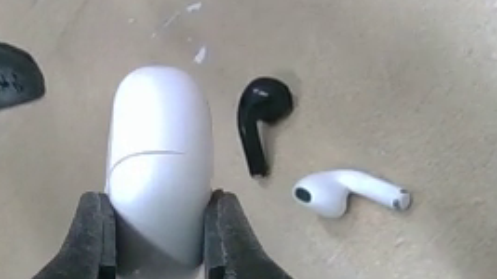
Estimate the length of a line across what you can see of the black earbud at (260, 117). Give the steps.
Real size ~ 2.7 cm
Edge pixels: (246, 157), (275, 79)
Apparent size = sqrt((275 - 246)**2 + (157 - 79)**2) = 83 px
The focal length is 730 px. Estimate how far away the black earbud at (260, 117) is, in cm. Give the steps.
Depth = focal length * real size / apparent size = 730 * 2.7 / 83 = 23.7 cm
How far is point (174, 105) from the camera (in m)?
0.143
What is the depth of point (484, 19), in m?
0.194
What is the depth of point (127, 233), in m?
0.136
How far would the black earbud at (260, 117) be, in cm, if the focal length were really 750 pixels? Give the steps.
Depth = focal length * real size / apparent size = 750 * 2.7 / 83 = 24.4 cm
